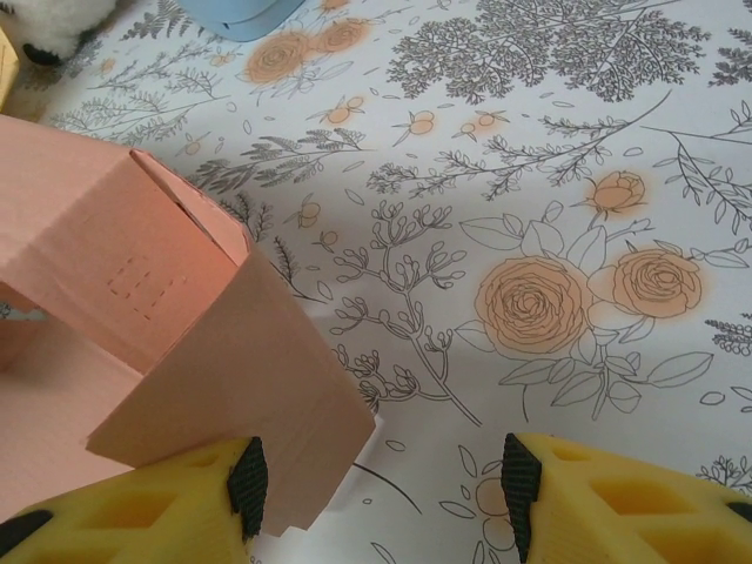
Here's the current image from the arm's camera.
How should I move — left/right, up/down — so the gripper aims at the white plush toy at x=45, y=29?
left: 246 millimeters, up: 98 millimeters
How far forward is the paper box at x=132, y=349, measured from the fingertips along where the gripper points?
17 millimeters
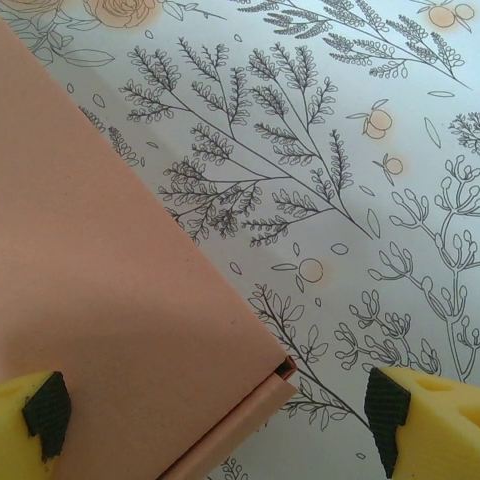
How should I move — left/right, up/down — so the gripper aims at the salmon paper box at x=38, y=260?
left: 47 millimeters, up: 23 millimeters
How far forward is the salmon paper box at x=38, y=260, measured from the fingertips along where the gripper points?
21 millimeters
